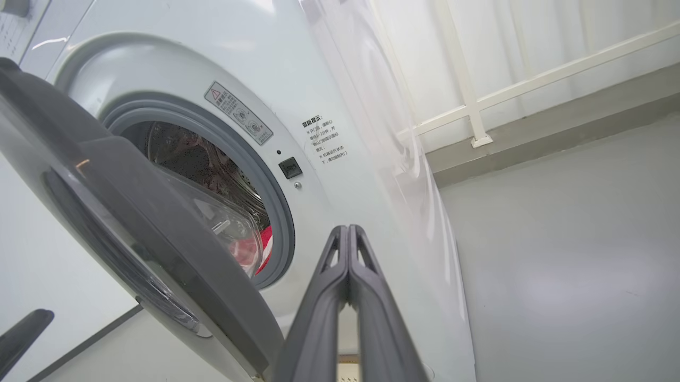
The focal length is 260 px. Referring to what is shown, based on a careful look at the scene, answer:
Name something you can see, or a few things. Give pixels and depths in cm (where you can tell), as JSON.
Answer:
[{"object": "white railing", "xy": [478, 101], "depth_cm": 104.9}, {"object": "clothes", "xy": [267, 249]}]

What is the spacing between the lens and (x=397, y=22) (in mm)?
1031

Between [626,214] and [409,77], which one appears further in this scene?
[409,77]

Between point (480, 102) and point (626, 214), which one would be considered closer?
point (626, 214)

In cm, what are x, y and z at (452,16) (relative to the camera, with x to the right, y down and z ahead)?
(44.2, -75.5, 97.3)

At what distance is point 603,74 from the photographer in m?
0.951

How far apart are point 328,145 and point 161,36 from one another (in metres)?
0.196

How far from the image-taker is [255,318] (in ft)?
0.622

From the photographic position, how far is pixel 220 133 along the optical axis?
1.007 feet

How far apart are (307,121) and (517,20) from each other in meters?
1.133

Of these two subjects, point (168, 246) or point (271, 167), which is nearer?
point (168, 246)

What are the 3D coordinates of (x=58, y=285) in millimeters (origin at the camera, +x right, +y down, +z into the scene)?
(-1651, 436, 1465)

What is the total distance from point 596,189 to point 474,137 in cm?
50.8

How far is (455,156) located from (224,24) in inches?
42.32

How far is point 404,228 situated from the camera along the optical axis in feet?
0.956

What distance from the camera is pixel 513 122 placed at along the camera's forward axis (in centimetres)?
112.1

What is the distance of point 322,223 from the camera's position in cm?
33.7

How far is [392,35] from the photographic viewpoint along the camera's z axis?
1060 mm
